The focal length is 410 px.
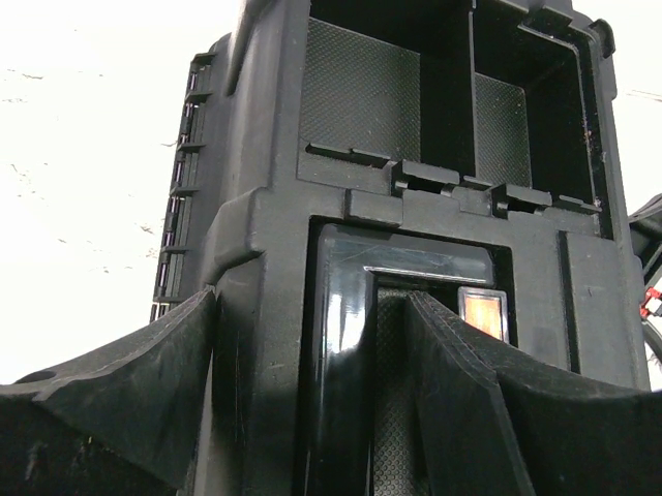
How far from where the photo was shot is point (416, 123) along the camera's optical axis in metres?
0.209

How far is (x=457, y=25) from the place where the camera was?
19.8 cm

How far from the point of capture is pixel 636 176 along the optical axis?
1.665ft

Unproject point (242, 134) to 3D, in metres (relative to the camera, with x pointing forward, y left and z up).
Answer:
(0.143, 0.032, 0.042)

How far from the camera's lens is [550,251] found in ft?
0.532

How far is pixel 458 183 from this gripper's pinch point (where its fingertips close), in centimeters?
7.0

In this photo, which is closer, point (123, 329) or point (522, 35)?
point (522, 35)

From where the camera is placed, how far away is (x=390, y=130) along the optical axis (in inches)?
7.94

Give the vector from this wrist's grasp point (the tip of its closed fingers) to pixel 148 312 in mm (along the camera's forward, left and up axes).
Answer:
(132, 123, -23)

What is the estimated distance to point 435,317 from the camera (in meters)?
0.116

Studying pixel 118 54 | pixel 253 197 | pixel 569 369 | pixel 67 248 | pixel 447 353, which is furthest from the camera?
pixel 118 54

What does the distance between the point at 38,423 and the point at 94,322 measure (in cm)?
24.4

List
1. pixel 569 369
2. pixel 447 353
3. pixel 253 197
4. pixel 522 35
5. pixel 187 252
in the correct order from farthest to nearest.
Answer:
1. pixel 522 35
2. pixel 187 252
3. pixel 569 369
4. pixel 253 197
5. pixel 447 353

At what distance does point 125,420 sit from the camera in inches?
3.18

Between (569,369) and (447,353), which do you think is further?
(569,369)

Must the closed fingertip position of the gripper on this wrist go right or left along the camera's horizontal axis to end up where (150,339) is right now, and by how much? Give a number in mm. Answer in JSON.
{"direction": "left", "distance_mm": 38}

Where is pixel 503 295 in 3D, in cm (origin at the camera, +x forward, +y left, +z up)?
(14.6, -6.1, -1.5)

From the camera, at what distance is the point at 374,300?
0.128 metres

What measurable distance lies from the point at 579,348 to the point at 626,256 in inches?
2.21

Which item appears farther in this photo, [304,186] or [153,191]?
[153,191]

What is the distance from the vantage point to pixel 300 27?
144 mm

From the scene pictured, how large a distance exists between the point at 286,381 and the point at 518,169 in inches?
6.96

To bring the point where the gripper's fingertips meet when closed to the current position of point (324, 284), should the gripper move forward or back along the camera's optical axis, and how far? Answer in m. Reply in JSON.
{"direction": "back", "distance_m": 0.027}

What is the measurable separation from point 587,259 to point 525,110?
0.360 feet

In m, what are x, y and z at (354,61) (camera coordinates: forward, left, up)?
(0.206, -0.010, 0.098)
